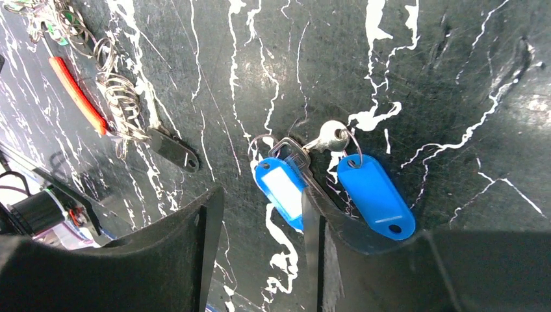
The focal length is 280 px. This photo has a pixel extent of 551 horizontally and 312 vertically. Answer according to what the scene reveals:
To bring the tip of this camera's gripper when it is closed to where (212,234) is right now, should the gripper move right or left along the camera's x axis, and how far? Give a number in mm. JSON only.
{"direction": "left", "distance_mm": 19}

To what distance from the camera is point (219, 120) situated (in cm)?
17.1

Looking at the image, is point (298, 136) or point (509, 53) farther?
point (298, 136)

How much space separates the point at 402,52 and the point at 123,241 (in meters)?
0.109

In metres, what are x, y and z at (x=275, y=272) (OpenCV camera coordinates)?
(-0.001, 0.086, 0.214)

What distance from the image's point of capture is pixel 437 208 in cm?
11.9

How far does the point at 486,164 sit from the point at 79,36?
0.896 feet

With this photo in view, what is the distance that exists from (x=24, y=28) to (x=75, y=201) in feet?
0.882

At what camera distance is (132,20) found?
0.573 ft

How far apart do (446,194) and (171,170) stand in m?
0.195

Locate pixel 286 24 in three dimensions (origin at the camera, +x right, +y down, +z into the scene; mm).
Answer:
(5, -58, 120)

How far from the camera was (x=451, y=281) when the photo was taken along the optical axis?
32 mm

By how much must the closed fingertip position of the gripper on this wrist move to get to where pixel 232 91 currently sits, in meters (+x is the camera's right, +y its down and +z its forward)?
(-0.016, -0.054, 0.006)

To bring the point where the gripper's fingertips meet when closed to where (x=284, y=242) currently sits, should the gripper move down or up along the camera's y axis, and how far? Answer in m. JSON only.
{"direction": "down", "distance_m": 0.038}

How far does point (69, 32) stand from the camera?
0.719 ft

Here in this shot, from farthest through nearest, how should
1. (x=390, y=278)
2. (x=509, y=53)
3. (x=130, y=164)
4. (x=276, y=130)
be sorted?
1. (x=130, y=164)
2. (x=276, y=130)
3. (x=509, y=53)
4. (x=390, y=278)

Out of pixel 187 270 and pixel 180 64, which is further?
pixel 180 64

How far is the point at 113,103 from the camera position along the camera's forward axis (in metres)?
0.221

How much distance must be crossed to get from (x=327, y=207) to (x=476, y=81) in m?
0.066

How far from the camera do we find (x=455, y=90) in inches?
3.81

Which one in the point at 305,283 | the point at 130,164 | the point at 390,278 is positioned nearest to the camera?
the point at 390,278

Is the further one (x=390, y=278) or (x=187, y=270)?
(x=187, y=270)

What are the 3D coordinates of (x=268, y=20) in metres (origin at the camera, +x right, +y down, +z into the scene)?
(-0.004, -0.061, 0.124)

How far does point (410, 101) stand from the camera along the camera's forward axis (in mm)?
106

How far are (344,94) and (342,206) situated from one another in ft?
0.195

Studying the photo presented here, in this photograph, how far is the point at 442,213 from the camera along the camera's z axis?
0.119 metres

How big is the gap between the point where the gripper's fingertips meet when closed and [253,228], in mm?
64
